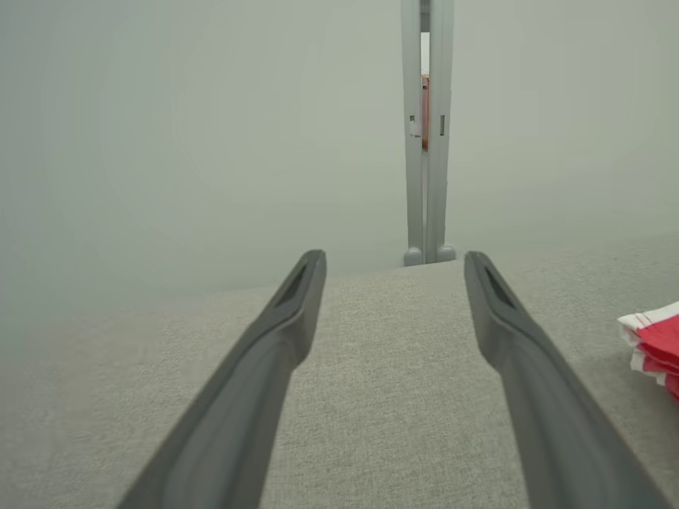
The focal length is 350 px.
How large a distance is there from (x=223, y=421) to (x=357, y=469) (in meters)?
0.166

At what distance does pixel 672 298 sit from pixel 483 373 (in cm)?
21.1

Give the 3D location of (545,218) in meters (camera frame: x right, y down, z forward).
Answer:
(0.435, -0.077, 0.672)

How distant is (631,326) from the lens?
0.652 ft

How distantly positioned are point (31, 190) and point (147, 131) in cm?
22.5

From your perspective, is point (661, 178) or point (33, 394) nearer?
point (33, 394)

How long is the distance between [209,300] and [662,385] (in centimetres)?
39.7

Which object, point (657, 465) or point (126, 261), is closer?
point (657, 465)

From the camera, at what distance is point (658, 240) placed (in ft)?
1.269

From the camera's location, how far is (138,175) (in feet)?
2.017

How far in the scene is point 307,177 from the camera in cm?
62.8

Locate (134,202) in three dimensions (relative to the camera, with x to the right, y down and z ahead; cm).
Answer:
(-34.9, -9.0, 63.4)

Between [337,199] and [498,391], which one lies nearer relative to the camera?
[498,391]

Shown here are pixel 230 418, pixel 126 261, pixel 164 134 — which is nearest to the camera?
pixel 230 418

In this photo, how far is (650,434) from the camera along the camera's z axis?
17.7 cm

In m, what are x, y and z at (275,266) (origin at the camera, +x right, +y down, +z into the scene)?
(-0.122, 0.023, 0.707)

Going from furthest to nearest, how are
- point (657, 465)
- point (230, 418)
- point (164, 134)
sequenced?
1. point (164, 134)
2. point (657, 465)
3. point (230, 418)

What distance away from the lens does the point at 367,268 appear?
716 mm

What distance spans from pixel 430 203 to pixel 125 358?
0.528 m

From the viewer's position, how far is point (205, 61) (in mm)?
540

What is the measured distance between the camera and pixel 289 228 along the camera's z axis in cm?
67.0

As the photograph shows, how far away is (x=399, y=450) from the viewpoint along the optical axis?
0.654 ft

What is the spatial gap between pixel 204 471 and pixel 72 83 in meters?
0.686
